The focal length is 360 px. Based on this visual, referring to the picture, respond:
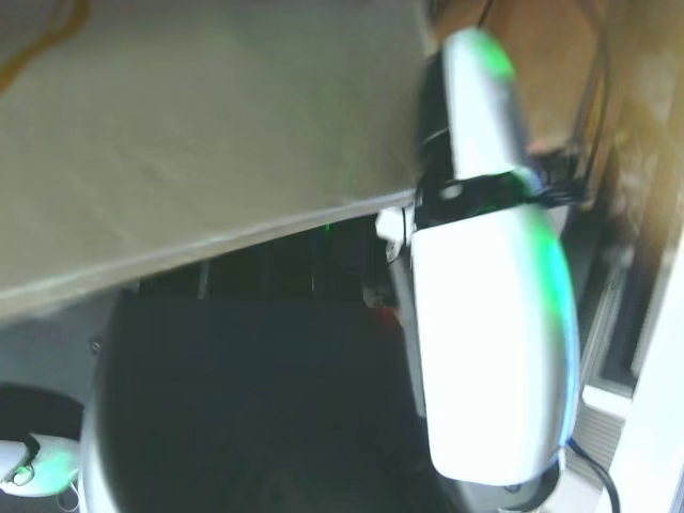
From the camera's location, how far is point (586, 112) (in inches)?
17.04

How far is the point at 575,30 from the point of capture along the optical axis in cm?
44.8

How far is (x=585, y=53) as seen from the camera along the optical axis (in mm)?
440

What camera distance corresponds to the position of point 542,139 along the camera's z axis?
0.451 m
